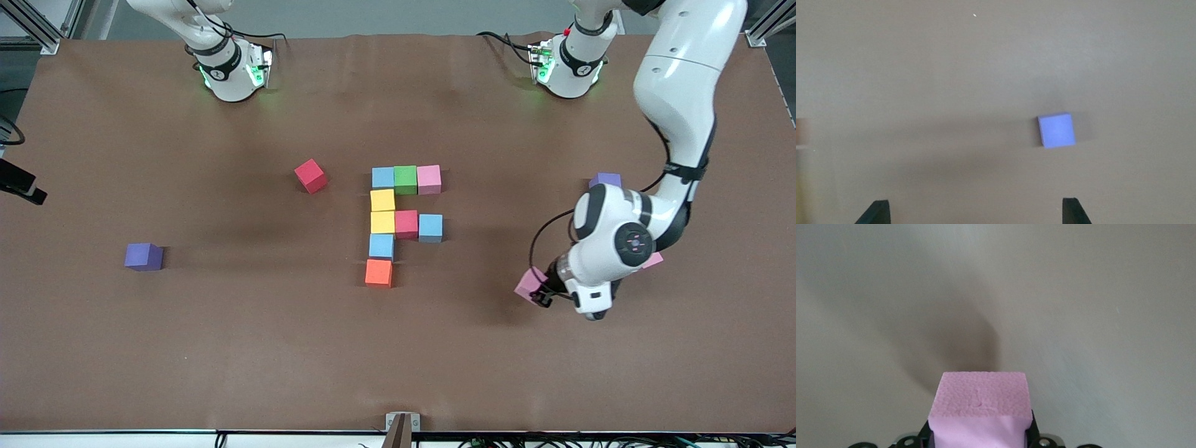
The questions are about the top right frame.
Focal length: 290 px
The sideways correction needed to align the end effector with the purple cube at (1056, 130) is 5.2 inches to the right.
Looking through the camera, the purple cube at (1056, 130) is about 22.2 inches away.
